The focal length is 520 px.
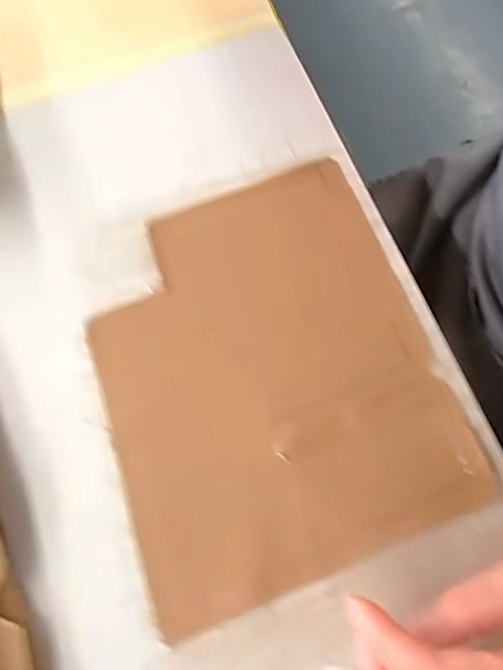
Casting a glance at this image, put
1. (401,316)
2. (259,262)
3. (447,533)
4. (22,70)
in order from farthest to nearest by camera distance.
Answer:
(22,70) > (259,262) > (401,316) > (447,533)

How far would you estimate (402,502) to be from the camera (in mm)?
285

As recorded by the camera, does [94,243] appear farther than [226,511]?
Yes

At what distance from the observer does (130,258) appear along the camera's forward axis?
0.362 metres

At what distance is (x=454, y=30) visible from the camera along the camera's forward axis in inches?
55.46

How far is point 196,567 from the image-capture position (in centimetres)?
29.7

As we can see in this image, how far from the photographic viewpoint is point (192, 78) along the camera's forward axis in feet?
1.404

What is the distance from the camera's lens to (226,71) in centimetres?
43.0

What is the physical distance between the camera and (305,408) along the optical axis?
12.43 inches

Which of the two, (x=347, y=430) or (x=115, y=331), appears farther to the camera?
(x=115, y=331)

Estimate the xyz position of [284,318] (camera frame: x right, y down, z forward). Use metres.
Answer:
(0.024, -0.013, 0.335)

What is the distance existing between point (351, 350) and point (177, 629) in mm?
169

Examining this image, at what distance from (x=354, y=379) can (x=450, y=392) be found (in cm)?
5.8

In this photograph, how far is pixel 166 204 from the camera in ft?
1.206

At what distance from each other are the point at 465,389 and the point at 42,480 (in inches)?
9.59

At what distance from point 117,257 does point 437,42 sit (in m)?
1.523

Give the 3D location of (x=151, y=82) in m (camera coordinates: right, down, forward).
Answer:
(-0.079, -0.210, 0.422)

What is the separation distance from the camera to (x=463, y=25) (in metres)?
1.398

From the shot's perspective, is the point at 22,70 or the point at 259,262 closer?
the point at 259,262

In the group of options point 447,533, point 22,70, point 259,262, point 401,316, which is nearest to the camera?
point 447,533

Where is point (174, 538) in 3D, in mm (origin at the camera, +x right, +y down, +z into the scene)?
(-36, 104, 303)

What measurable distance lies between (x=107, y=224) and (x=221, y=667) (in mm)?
267

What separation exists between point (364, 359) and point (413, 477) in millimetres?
73
